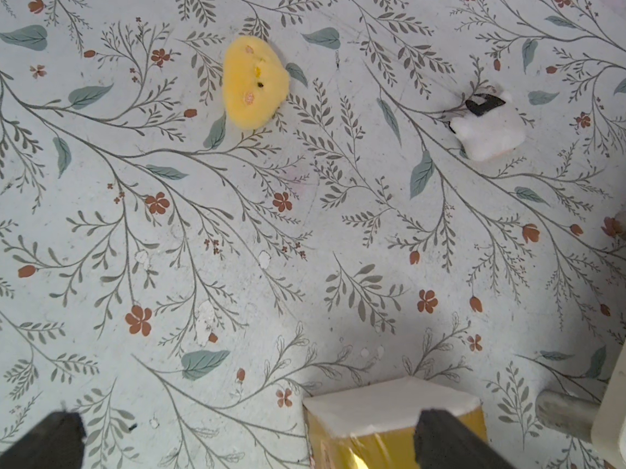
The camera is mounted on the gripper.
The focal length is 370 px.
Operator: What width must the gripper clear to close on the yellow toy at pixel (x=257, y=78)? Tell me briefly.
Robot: Around 4.7 centimeters across.
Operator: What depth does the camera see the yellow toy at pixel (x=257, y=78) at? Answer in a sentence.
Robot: That's 25.1 centimeters.
